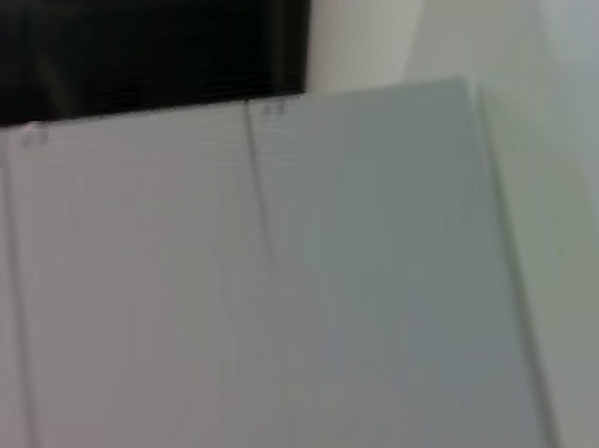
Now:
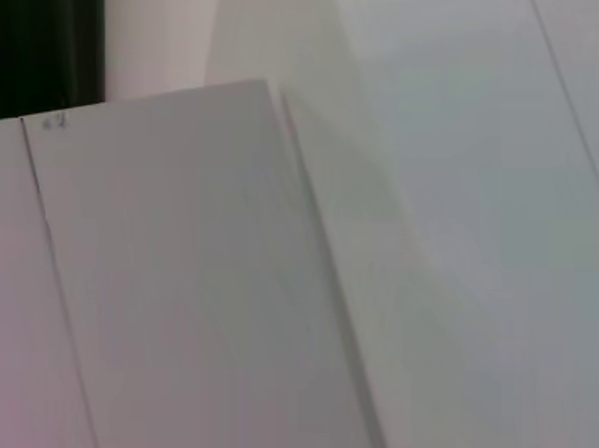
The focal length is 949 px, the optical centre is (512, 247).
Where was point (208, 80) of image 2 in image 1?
[408, 78]
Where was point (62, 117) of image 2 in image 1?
[281, 104]
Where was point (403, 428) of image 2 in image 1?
[573, 426]
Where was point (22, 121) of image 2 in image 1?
[246, 106]
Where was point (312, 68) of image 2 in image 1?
[513, 71]
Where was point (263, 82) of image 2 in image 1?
[463, 81]
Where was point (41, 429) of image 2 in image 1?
[243, 390]
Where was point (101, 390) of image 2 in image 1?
[298, 360]
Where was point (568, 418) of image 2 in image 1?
out of view
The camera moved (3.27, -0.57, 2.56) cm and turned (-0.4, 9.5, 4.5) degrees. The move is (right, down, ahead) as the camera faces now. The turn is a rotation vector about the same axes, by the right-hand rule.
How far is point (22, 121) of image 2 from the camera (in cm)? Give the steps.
Same point in image 1: (246, 106)
Lens distortion: too large to triangulate
Estimated depth ≈ 145.9 cm
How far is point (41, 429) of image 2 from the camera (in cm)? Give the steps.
Same point in image 1: (243, 390)
Lens distortion: too large to triangulate
Estimated depth ≈ 134.7 cm
